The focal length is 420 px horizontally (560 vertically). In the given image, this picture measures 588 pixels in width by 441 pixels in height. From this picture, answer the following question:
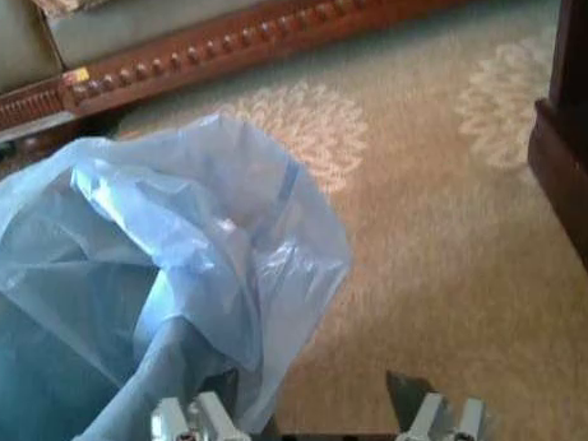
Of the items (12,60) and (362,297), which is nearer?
(362,297)

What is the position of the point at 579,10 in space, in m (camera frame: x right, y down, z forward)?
(0.327, -0.180, 0.488)

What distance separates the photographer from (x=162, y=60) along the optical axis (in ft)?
2.946

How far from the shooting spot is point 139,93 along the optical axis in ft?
3.057

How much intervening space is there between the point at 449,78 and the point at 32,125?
0.914 m

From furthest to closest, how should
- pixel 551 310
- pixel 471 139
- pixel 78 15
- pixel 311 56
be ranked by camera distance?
pixel 311 56 → pixel 78 15 → pixel 471 139 → pixel 551 310

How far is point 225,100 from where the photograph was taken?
1.017 meters

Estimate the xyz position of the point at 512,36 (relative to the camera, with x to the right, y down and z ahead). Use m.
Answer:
(0.436, -0.276, 0.849)

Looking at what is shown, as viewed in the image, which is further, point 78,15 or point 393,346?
point 78,15

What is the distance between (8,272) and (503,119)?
0.705m

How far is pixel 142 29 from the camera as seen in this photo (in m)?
0.882

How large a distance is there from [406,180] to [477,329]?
240mm

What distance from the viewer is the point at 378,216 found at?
0.630 m

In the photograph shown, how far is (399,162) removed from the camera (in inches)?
27.36

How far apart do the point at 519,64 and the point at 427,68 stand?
165 millimetres

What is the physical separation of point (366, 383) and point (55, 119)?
85.3 centimetres

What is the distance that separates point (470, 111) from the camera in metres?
0.731

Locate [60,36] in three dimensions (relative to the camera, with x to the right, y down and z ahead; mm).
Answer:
(-492, -291, 882)

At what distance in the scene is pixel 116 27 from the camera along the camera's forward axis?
0.877 metres

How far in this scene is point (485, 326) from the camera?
47.2 centimetres

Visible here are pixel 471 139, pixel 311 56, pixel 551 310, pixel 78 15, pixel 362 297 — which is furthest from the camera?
pixel 311 56

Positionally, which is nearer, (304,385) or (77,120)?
(304,385)

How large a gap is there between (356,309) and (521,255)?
8.28 inches
